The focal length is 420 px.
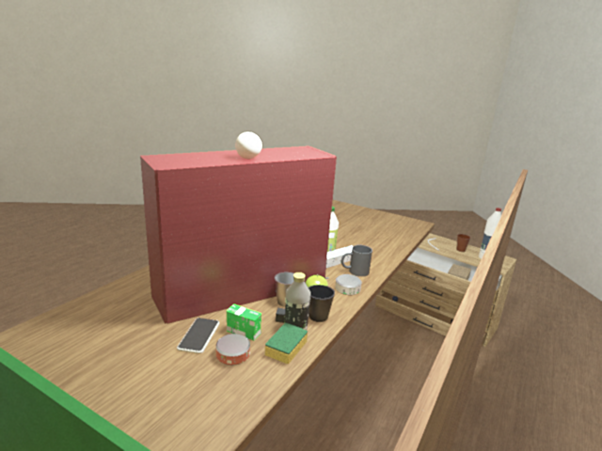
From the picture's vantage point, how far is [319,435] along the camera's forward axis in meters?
1.842

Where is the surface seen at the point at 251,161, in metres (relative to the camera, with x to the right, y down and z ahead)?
(-0.134, -0.175, 1.147)

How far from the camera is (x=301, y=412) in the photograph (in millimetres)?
1958

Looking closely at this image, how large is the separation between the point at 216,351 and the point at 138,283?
0.468 meters

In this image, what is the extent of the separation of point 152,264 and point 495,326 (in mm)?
2189

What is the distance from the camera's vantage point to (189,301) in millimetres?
1174

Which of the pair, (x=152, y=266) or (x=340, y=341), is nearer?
(x=152, y=266)

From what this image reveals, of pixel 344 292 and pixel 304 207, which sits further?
pixel 344 292

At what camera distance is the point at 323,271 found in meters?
1.397

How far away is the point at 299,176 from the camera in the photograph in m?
1.218

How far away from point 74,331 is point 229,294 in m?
0.411

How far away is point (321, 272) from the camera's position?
139.4 centimetres

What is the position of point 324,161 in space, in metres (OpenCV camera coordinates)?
(0.071, -0.190, 1.246)

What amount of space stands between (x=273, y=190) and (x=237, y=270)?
9.97 inches

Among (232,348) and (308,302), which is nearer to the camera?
(232,348)

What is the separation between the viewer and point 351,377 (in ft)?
7.198

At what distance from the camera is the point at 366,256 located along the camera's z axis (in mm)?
1461

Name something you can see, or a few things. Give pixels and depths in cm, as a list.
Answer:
- cup (320, 305): 118.4 cm
- sponge (286, 343): 106.0 cm
- ball (248, 146): 112.3 cm
- box (244, 322): 111.1 cm
